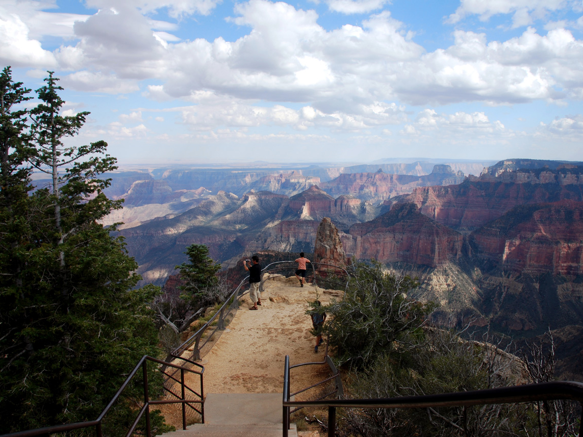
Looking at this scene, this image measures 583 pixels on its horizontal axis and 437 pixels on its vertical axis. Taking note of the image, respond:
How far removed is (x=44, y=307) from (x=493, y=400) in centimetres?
1407

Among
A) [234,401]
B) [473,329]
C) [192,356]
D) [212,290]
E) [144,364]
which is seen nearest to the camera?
[144,364]

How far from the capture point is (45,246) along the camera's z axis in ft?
41.9

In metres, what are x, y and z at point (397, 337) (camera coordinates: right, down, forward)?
(2.89, 3.25, 9.81)

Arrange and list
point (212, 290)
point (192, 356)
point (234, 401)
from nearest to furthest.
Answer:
point (234, 401), point (192, 356), point (212, 290)

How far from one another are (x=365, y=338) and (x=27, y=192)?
715 inches

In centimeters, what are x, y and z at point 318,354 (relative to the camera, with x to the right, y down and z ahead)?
(84, 417, 1109)

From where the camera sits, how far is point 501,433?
6.01 m

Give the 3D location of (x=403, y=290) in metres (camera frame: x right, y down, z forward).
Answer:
(3.49, 2.24, 11.14)

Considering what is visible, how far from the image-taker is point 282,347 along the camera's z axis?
1175cm

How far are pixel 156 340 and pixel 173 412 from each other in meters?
6.28

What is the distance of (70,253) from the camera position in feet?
43.3

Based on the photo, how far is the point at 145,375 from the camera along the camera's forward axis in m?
5.42

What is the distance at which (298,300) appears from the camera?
52.9ft

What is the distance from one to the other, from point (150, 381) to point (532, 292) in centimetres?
8107

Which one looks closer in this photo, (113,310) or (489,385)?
(489,385)

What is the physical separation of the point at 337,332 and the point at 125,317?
26.0 ft

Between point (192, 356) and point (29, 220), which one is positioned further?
point (29, 220)

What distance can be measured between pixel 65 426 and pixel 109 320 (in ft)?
37.8

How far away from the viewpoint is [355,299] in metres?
10.6

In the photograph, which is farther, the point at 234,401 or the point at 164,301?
the point at 164,301

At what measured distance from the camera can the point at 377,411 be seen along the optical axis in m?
6.36

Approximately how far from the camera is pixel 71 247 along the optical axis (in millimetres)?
13410
